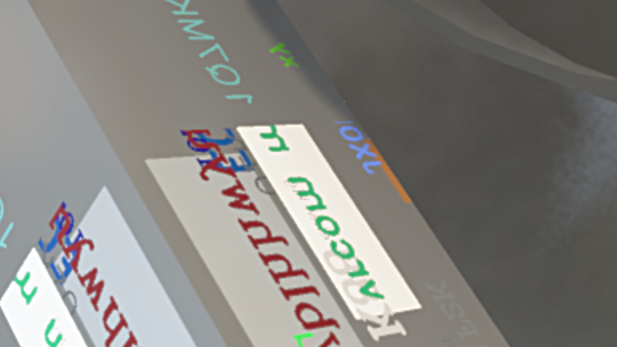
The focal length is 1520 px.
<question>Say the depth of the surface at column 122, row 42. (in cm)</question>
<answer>approximately 30.1 centimeters</answer>
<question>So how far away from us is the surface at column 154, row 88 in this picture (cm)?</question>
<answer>approximately 29.6 centimeters</answer>
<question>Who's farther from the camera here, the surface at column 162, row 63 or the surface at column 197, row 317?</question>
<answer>the surface at column 162, row 63</answer>
